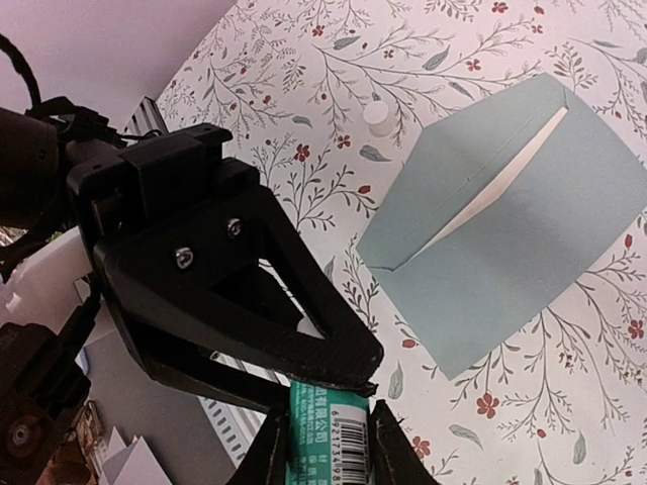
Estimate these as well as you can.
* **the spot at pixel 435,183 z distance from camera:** 26.1 cm.
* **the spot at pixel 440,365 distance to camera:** 23.5 cm.
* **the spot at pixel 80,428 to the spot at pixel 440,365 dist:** 72.6 cm.
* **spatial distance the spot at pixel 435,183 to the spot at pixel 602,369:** 19.2 cm.
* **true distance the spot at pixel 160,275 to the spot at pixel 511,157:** 24.8 cm.
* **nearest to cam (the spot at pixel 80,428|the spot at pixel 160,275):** The spot at pixel 160,275.
